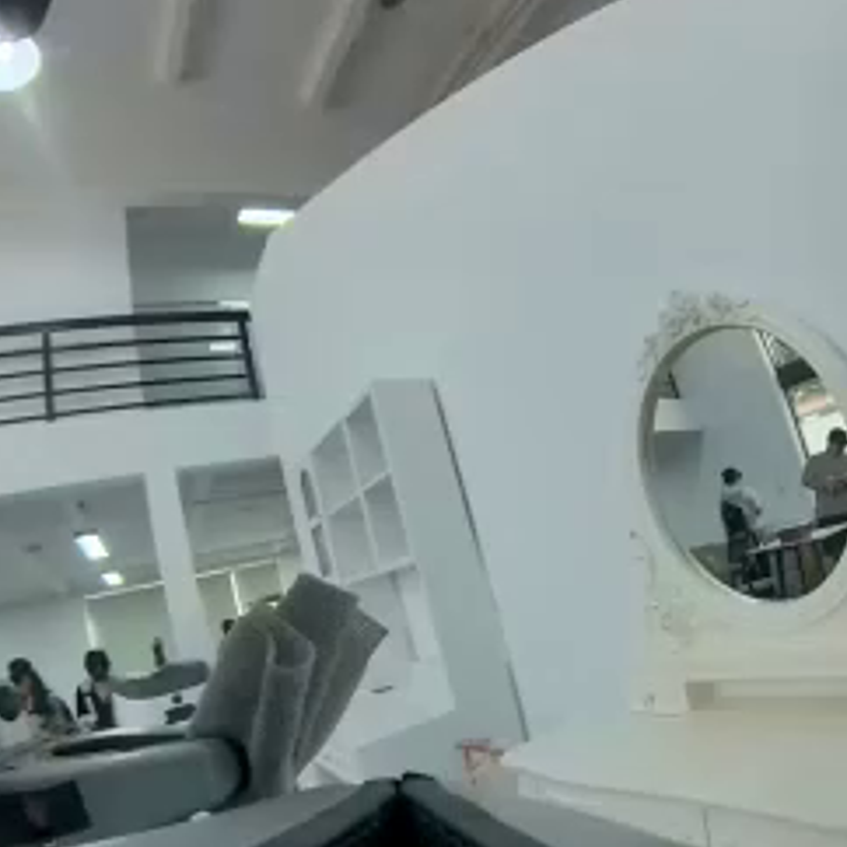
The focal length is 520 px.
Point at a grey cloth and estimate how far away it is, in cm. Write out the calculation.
Location: (285, 677)
Opposite edges: (242, 749), (332, 587)
Size in the image = sqrt((332 - 242)^2 + (749 - 587)^2) = 185 px
Real size ≈ 7.3 cm
Depth = focal length * real size / size in the image = 520 * 7.3 / 185 = 20.5 cm
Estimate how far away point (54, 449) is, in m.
2.992
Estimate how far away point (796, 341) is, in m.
0.805
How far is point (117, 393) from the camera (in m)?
3.364
